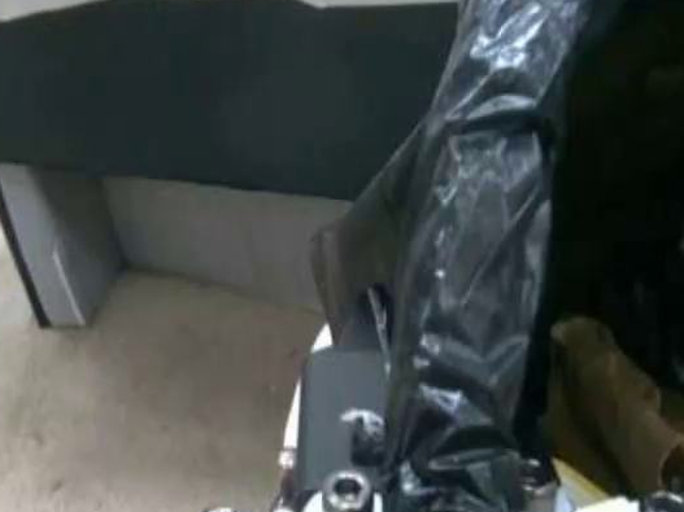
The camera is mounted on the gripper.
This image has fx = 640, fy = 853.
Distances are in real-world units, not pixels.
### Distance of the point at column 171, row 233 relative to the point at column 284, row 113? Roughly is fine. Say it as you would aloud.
thirty-three centimetres

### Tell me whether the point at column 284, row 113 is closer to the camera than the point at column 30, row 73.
yep

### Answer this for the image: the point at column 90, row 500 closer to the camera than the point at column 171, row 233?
yep

